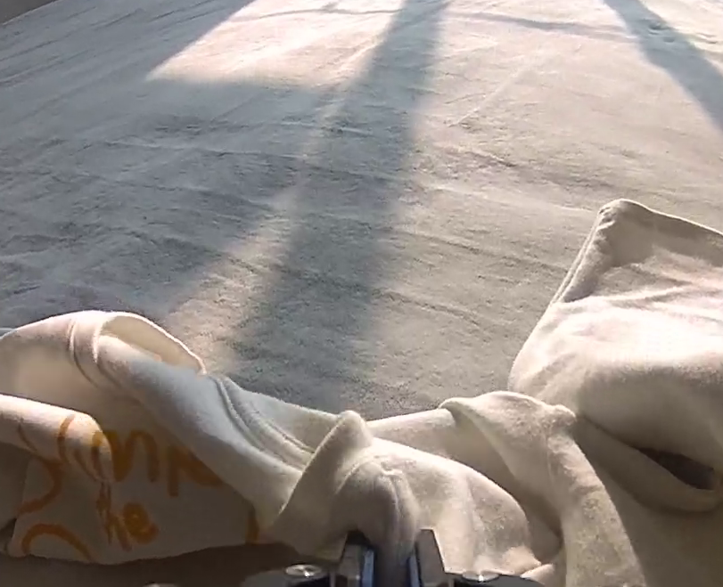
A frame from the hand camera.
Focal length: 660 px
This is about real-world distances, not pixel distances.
Between the point at (691, 183) and the point at (349, 182), the distance is 243 mm.
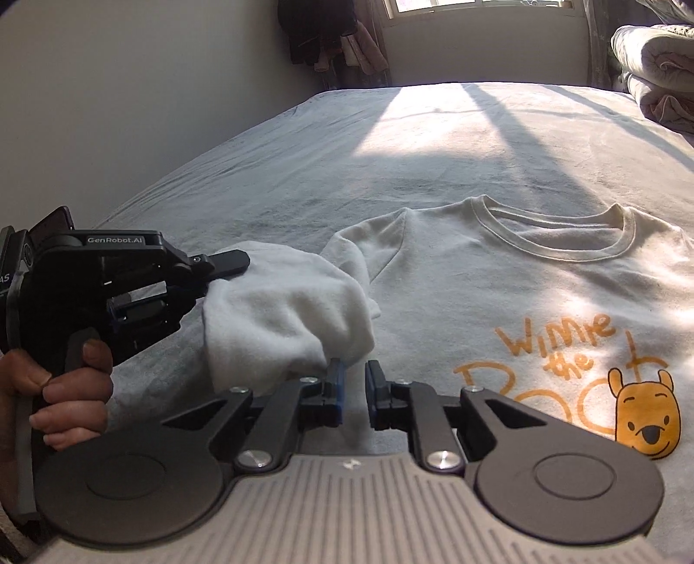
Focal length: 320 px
Between the point at (213, 152) and the point at (594, 408), the distance is 1225 mm.
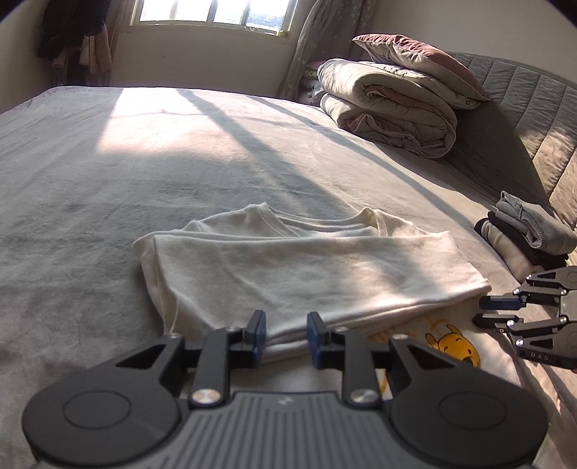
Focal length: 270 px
Between the point at (208, 273) and the point at (78, 301), the distance is 101 mm.
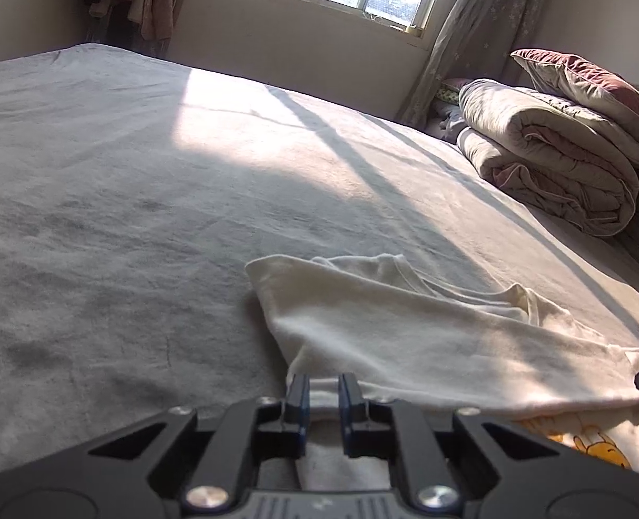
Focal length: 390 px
Between the point at (356, 69) and the point at (335, 502), the distance is 2528 mm.
